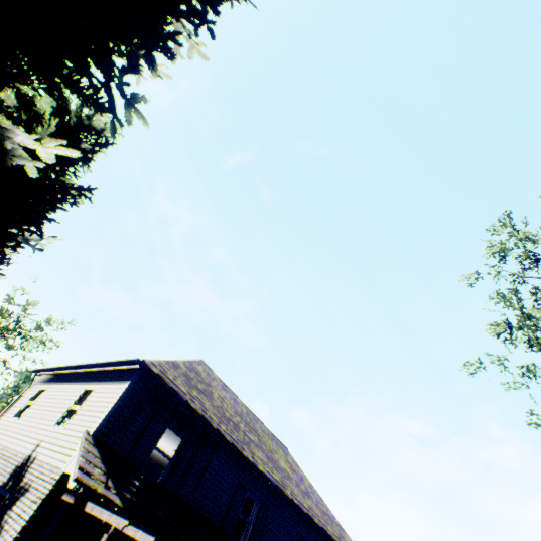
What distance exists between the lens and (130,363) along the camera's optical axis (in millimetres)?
11028

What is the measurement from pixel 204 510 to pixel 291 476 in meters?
8.00

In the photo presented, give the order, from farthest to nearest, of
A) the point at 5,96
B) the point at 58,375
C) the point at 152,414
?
the point at 58,375 > the point at 152,414 > the point at 5,96

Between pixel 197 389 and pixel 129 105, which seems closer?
pixel 129 105

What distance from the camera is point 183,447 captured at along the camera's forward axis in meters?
11.8

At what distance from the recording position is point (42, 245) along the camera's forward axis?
729 cm

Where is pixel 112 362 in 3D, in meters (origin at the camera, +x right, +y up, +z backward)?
(-5.82, -3.35, -11.82)

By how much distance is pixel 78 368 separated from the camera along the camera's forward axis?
44.9 feet

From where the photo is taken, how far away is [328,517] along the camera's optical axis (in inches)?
765

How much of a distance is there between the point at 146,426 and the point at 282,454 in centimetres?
1245

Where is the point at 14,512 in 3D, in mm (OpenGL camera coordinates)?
(-6843, -6437, -8682)

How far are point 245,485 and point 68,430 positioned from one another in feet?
24.0

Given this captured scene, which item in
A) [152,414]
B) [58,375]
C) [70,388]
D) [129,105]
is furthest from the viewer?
[58,375]

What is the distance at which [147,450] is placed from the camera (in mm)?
10744

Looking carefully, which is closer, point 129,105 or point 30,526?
point 129,105

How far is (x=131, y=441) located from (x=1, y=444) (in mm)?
6704

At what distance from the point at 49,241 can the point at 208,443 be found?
949 cm

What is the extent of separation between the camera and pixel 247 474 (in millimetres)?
13824

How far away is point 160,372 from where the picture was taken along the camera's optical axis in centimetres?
1167

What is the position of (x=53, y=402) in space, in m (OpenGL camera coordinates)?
(-8.83, -5.35, -13.12)

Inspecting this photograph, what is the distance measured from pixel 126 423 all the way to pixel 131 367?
1.77m

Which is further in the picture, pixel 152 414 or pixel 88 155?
pixel 152 414

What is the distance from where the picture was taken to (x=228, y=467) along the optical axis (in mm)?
13139
